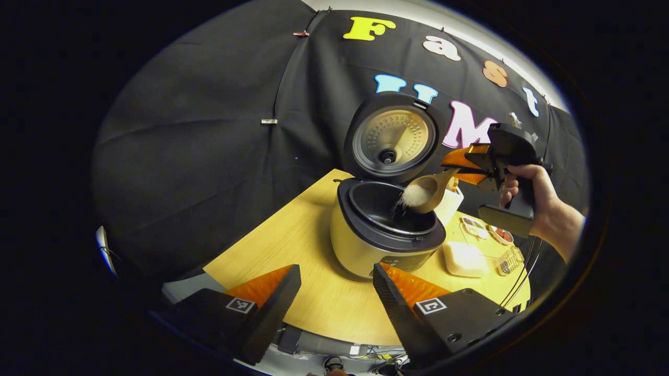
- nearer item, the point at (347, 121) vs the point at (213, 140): The point at (213, 140).
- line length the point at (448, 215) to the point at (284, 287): 629 millimeters.
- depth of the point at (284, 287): 99 millimeters.
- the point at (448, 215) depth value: 526 millimeters.
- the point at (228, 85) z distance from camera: 428 millimeters.
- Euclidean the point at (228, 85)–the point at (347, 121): 600 millimeters.
